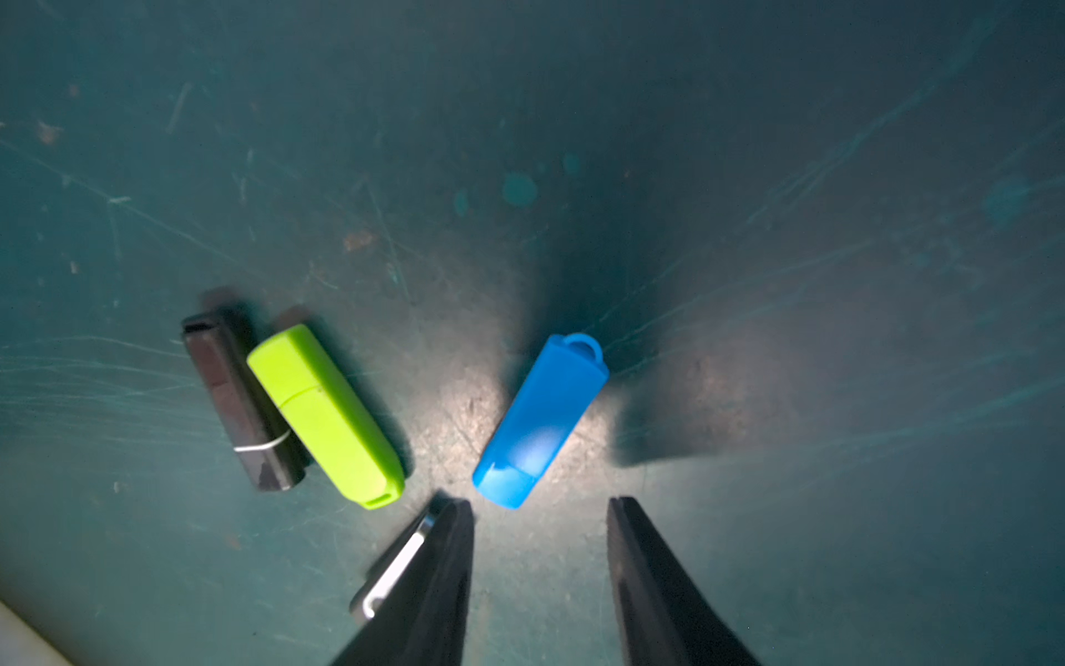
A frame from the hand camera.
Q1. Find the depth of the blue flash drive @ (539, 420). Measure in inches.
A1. ~3.9 in

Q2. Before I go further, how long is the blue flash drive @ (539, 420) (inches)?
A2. ~2.1 in

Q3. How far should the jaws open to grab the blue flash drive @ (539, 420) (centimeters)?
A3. ~1.7 cm

